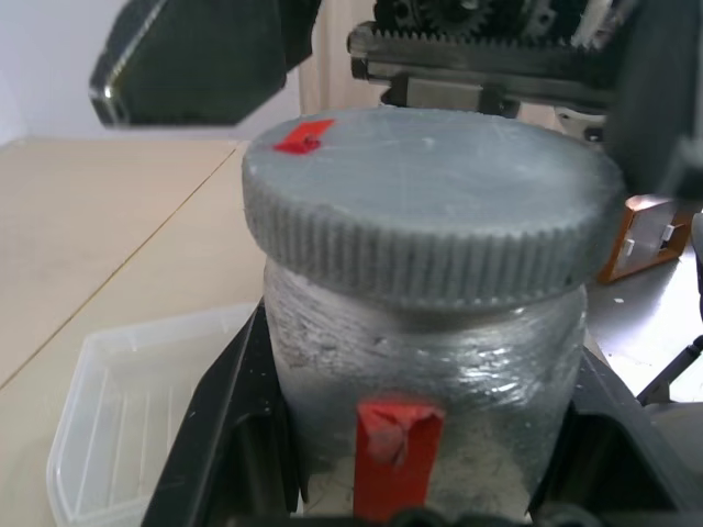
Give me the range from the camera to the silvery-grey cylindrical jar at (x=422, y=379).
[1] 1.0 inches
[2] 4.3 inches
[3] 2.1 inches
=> 3
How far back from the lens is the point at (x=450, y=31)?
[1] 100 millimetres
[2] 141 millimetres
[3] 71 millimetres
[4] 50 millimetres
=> 1
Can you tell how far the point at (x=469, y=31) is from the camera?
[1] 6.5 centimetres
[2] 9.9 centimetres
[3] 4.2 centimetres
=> 2
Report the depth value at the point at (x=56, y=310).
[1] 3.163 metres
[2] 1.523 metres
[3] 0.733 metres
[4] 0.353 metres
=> 4
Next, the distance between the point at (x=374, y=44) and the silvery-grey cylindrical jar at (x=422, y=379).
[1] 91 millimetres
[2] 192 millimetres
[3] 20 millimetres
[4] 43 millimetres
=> 1
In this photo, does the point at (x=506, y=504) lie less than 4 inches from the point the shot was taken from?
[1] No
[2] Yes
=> 2
